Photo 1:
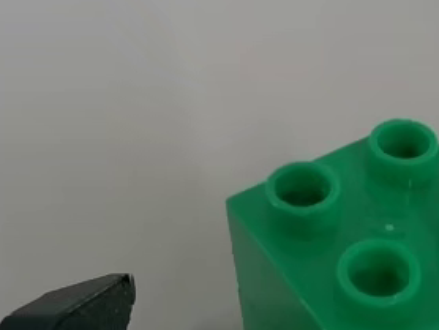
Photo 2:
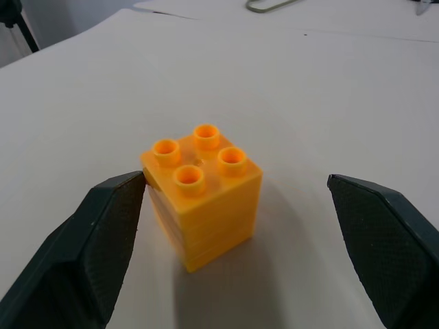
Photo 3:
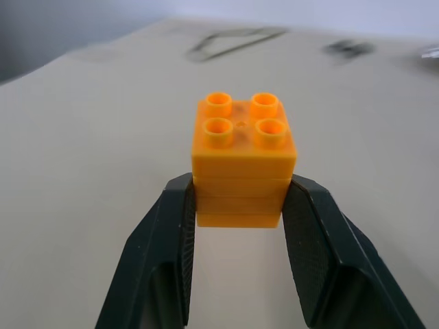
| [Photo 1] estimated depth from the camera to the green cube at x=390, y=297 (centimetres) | 7.1 |
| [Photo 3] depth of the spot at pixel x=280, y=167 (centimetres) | 8.2 |
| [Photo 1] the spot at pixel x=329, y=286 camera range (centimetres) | 8.0 |
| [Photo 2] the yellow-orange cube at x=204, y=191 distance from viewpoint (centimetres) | 8.7 |
